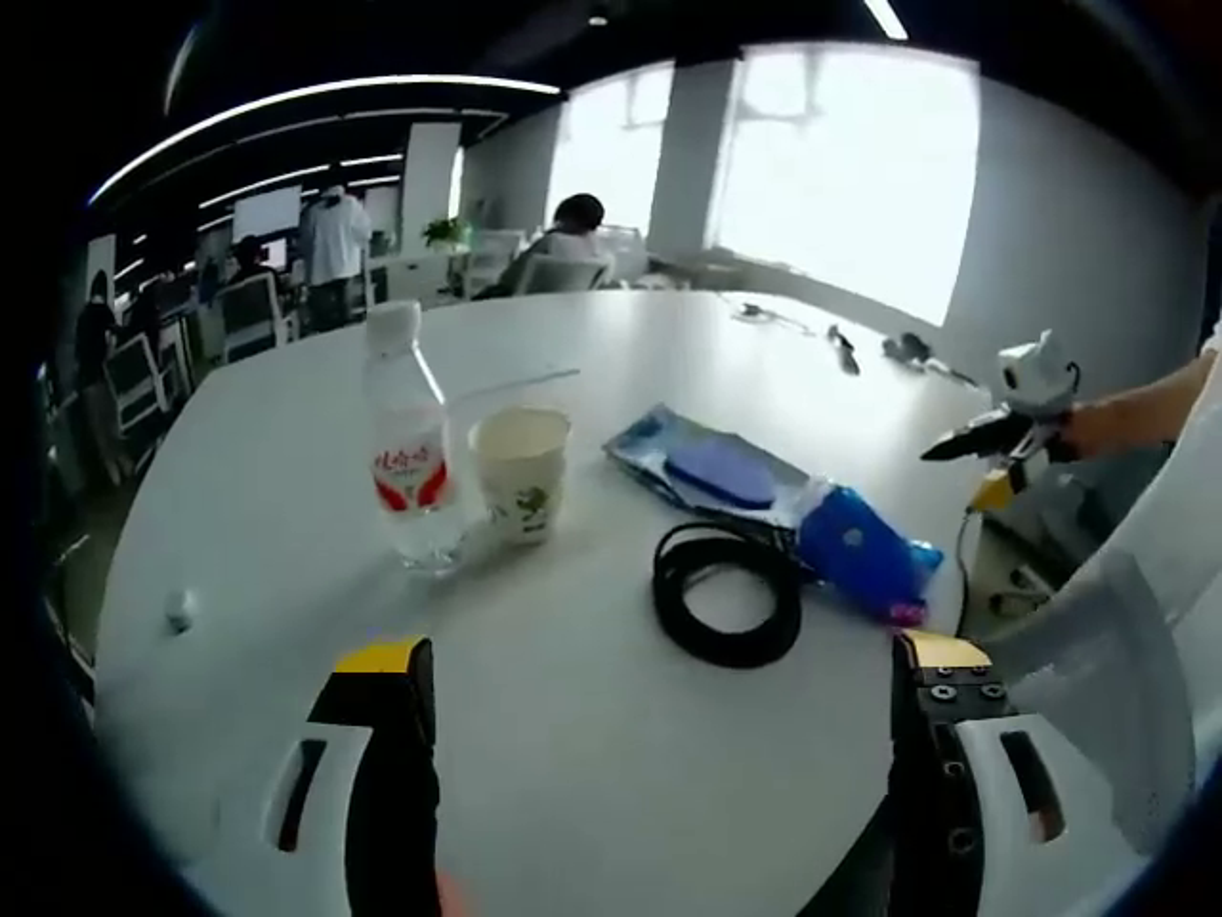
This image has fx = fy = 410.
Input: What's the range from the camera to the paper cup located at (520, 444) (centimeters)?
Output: 28.8 cm
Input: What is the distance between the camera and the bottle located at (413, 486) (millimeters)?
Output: 201 mm
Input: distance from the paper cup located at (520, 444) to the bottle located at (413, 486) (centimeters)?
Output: 9.9 cm
